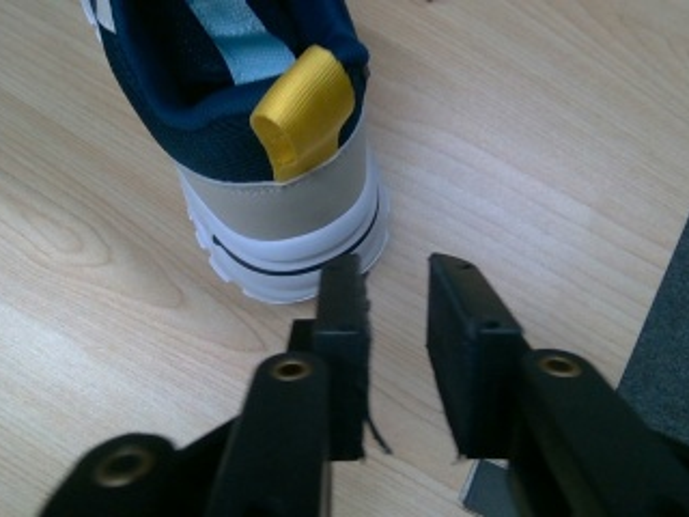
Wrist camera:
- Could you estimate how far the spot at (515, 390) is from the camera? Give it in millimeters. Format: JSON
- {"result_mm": 75}
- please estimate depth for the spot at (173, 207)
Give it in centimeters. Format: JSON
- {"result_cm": 20.8}
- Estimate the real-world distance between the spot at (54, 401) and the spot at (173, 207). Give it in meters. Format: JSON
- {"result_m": 0.092}
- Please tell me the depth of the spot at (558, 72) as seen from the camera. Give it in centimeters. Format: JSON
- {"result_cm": 22.9}
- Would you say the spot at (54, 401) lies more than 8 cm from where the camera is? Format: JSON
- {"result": true}
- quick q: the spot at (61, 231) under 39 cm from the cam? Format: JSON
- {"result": true}
